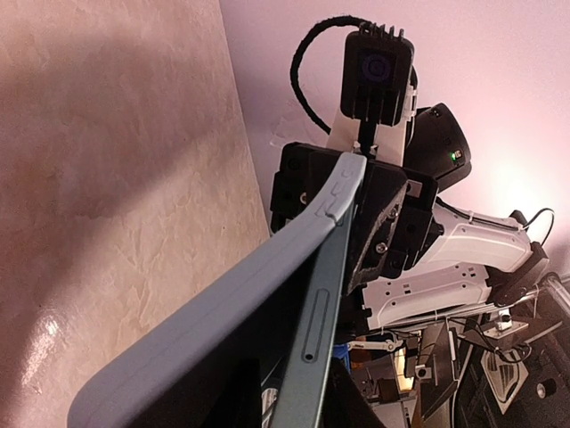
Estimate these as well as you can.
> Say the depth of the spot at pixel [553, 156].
21.0 inches
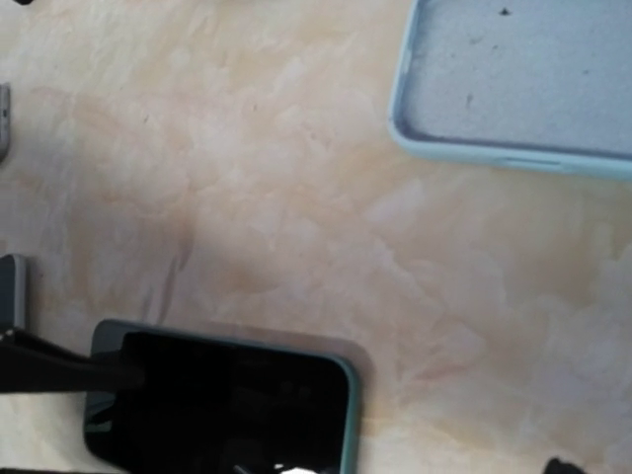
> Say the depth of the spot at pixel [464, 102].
6.9 inches
